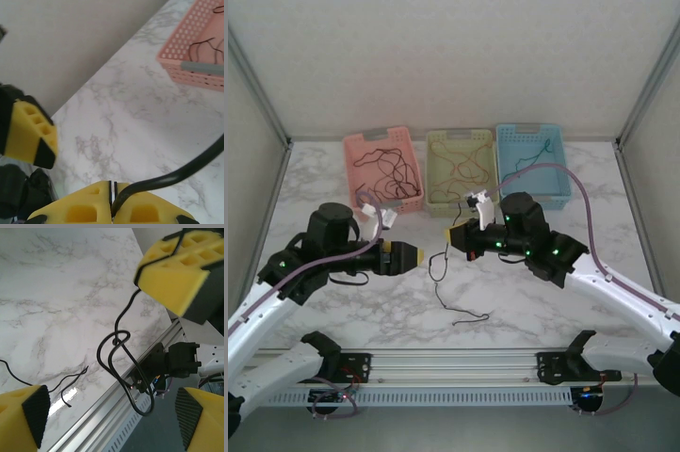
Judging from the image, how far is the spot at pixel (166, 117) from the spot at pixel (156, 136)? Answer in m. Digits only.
0.049

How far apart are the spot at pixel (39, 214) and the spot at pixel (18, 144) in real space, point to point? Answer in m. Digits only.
0.134

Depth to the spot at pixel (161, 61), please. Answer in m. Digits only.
0.407

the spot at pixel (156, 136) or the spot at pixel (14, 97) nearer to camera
spot at pixel (14, 97)

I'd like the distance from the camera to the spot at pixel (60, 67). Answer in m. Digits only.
0.668

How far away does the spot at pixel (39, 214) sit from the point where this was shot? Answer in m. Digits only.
0.064

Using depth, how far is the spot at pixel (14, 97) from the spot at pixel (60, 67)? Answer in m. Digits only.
0.508

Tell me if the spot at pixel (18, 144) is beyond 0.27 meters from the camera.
No.

